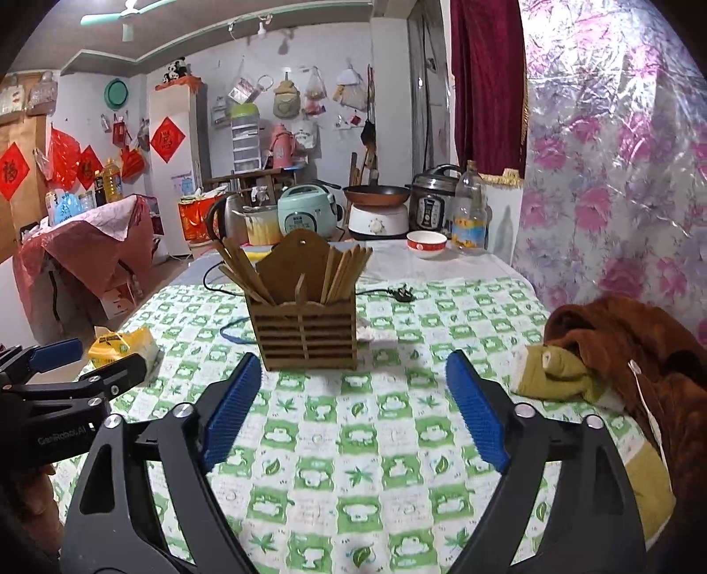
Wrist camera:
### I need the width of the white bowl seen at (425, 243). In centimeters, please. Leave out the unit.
11.1

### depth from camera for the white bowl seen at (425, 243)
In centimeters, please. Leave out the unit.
74.0

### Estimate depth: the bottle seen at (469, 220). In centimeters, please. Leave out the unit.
75.6

